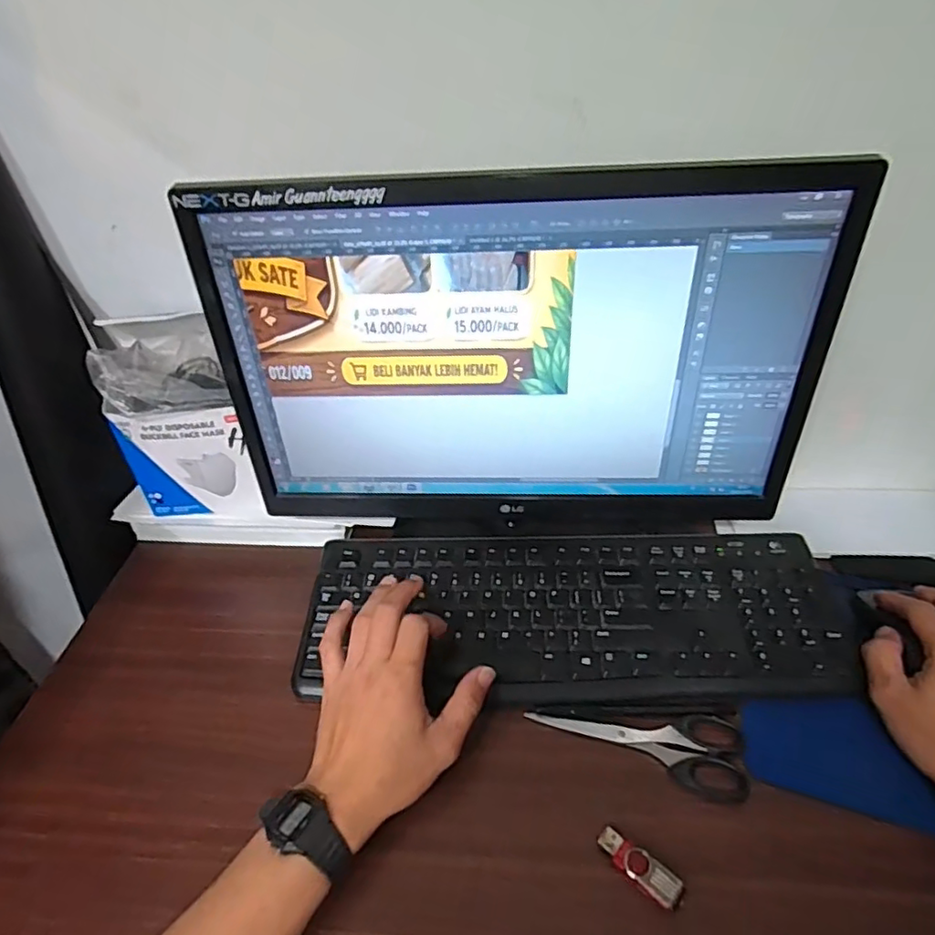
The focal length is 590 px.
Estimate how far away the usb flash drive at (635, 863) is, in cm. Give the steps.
Edge pixels: (599, 834), (681, 901)
Actual span parallel to the image plane ≈ 6.5 cm
Span in the image = √((681 - 599)² + (901 - 834)²) = 106 px
Depth = focal length × actual span / span in the image = 590 × 6.5 / 106 = 36.2 cm
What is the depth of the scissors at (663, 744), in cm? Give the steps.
Edge pixels: (539, 712), (738, 803)
Actual span parallel to the image plane ≈ 16.1 cm
Span in the image = √((738 - 539)² + (803 - 712)²) = 219 px
Depth = focal length × actual span / span in the image = 590 × 16.1 / 219 = 43.4 cm
